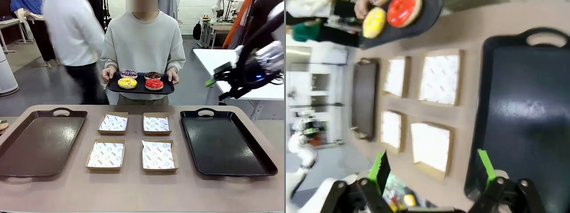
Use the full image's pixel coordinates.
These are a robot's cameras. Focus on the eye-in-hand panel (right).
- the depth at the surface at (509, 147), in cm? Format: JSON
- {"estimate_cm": 31.1}
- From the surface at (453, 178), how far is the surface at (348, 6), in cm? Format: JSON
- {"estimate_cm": 224.0}
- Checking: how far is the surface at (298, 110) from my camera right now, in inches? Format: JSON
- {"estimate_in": 110.5}
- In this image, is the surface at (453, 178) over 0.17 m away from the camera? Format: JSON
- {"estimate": true}
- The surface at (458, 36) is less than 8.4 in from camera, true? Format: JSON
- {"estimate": false}
